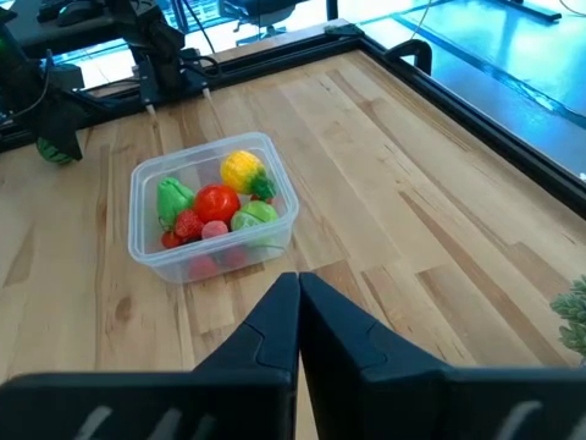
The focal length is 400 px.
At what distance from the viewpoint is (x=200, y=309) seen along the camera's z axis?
1.255 feet

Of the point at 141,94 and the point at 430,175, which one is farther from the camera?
the point at 141,94

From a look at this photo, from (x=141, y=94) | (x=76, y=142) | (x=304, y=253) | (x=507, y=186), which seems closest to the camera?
(x=304, y=253)

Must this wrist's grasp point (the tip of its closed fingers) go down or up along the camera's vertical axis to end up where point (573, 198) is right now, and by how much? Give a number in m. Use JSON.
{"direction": "up", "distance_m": 0.040}

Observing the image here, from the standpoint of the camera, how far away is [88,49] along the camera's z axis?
97.0 centimetres

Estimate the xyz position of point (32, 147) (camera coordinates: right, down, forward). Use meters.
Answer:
(-0.457, -0.127, 0.654)

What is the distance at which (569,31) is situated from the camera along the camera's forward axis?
105.09 inches

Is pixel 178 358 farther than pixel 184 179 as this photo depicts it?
No

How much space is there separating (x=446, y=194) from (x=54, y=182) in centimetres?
54.2

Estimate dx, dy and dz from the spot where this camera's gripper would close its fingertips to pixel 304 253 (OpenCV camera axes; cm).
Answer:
(1.0, 1.7, 31.2)

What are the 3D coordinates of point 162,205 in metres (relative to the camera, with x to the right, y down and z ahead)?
(-0.150, -0.016, 0.443)

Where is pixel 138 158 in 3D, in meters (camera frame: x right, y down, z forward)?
(-0.236, -0.094, 0.586)

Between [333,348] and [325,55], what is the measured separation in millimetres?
774

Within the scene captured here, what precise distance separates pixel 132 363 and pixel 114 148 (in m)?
0.390

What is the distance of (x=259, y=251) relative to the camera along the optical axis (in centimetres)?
40.2

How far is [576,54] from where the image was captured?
2.447 meters

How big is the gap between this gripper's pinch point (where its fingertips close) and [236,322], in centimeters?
27.7

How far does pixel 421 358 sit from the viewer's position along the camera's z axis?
63 mm

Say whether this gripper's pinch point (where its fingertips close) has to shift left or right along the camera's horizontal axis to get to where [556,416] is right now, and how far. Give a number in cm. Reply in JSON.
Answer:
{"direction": "right", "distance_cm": 2.2}

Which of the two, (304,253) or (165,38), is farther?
(165,38)

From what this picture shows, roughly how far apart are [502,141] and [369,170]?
160 millimetres

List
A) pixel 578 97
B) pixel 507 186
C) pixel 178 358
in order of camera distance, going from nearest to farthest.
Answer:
pixel 178 358 < pixel 507 186 < pixel 578 97

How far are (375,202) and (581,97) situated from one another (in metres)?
2.261

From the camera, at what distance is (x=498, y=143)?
50.0cm

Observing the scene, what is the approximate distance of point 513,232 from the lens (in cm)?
41.3

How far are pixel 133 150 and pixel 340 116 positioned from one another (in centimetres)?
32.5

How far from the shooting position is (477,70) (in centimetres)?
250.4
